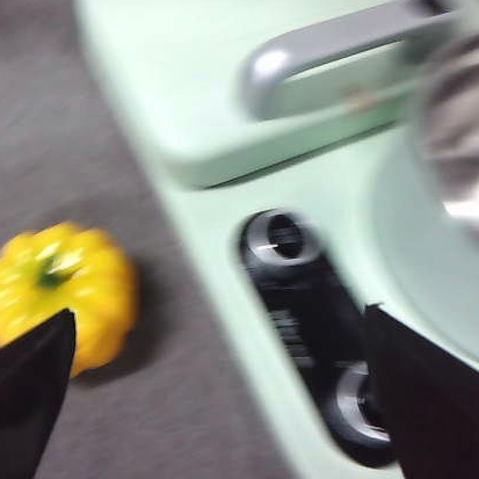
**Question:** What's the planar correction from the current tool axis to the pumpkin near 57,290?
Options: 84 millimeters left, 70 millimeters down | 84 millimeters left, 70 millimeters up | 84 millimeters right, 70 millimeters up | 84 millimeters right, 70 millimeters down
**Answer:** 84 millimeters left, 70 millimeters down

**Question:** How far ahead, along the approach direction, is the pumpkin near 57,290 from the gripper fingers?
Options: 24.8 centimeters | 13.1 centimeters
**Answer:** 13.1 centimeters

